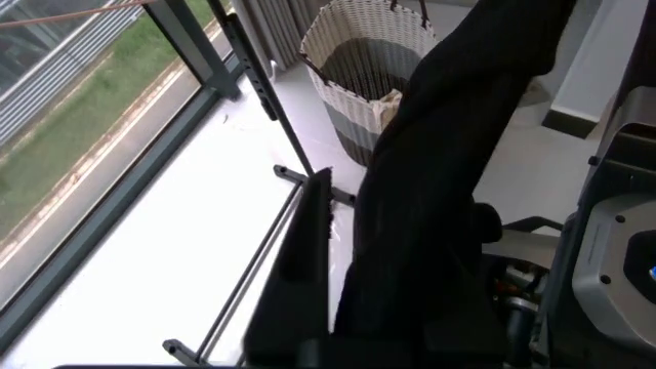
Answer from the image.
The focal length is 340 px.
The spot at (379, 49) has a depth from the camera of 46.0 inches.
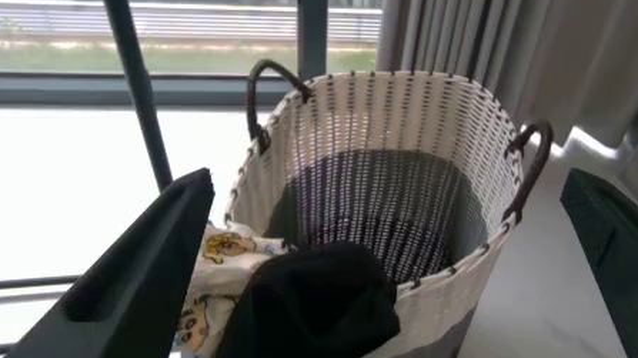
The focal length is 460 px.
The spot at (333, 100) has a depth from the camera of 28.5 inches.
